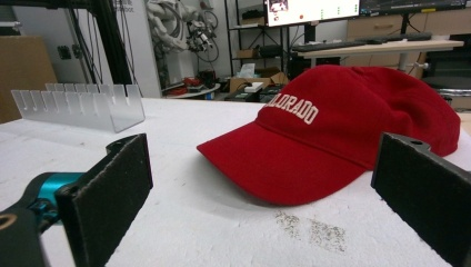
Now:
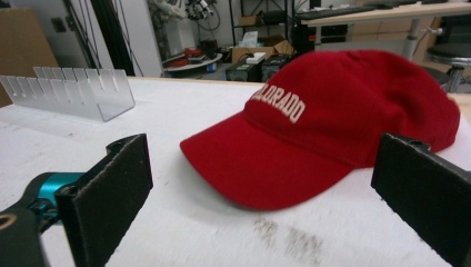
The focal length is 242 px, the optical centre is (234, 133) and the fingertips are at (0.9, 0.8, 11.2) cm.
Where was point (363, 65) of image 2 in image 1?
[367, 78]
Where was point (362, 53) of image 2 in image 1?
[365, 69]
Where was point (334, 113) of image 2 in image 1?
[345, 116]
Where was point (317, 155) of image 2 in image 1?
[331, 156]
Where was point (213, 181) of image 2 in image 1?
[235, 177]
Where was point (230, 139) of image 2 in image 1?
[247, 141]
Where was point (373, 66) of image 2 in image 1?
[376, 79]
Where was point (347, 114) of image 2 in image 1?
[357, 117]
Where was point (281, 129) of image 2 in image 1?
[296, 132]
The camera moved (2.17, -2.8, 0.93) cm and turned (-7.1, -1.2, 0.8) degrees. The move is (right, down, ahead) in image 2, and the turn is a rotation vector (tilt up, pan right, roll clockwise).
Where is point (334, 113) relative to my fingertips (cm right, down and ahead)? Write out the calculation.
Match in image 1: (345, 116)
Lens distortion: small
Without the rotation = (345, 116) rotated by (7.1, 1.2, -0.8) degrees = (353, 83)
Parallax in y = 83 - 113 = -30 px
Pixels from centre = 83 - 133 = -50 px
Depth = (focal length * move down - pixels from centre * move ahead) / parallax = (242 * (-2.8) - (-50) * 0.93) / (-30) = (-677.6 - (-46.5)) / (-30) = -631.1 / (-30) = 21.0 cm
Right of the camera = (x - centre x) * depth / focal length = (334 - 234) * 21.0 / 242 = 8.7 cm
Down from the camera = (y - centre y) * depth / focal length = (113 - 133) * 21.0 / 242 = -1.7 cm
From the fingertips = (right, down, depth) - fingertips = (8.7, -1.7, 21.0) - (0.9, 0.8, 11.2) = (7.8, -2.5, 9.8) cm
Would the fingertips close on that exact spot? no
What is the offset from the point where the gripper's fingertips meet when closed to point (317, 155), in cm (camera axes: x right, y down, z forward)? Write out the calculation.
Match in image 1: (331, 156)
Lens distortion: small
Without the rotation = (331, 156) rotated by (7.1, 1.2, -0.8) degrees = (337, 125)
Parallax in y = 125 - 155 = -30 px
Pixels from centre = 125 - 133 = -8 px
Depth = (focal length * move down - pixels from centre * move ahead) / parallax = (242 * (-2.8) - (-8) * 0.93) / (-30) = (-677.6 - (-7.44)) / (-30) = -670.16 / (-30) = 22.3 cm
Right of the camera = (x - centre x) * depth / focal length = (317 - 234) * 22.3 / 242 = 7.6 cm
Down from the camera = (y - centre y) * depth / focal length = (155 - 133) * 22.3 / 242 = 2.0 cm
From the fingertips = (right, down, depth) - fingertips = (7.6, 2.0, 22.3) - (0.9, 0.8, 11.2) = (6.7, 1.2, 11.1) cm
Would the fingertips close on that exact spot? no
